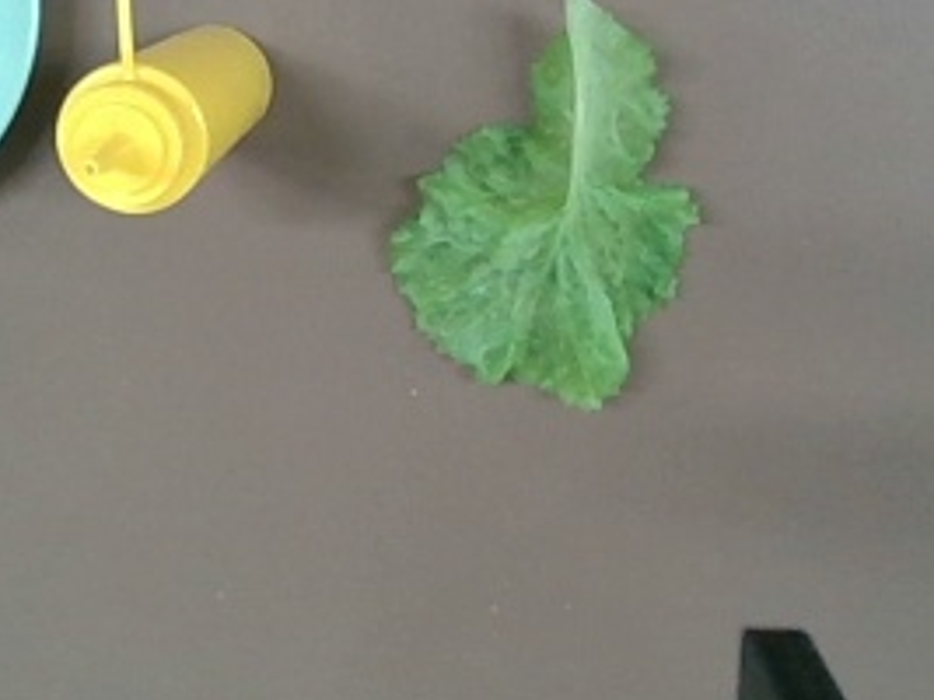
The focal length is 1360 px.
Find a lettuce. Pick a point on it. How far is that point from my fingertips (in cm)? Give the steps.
Where the fingertips would meet: pixel (353, 660), depth ~ 16.4 cm
Lettuce: pixel (547, 239), depth ~ 54.7 cm
Forward = object depth - fingertip depth = 54.7 - 16.4 = 38.3 cm
Right of the fingertips ~ 5.3 cm
Down from the fingertips ~ -3.0 cm
Distance = sqrt(forward**2 + right**2 + down**2) = sqrt(38.3**2 + 5.3**2 + (-3.0)**2) = 38.8 cm
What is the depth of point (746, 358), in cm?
57.4
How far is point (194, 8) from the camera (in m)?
0.555
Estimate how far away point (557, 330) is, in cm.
56.4
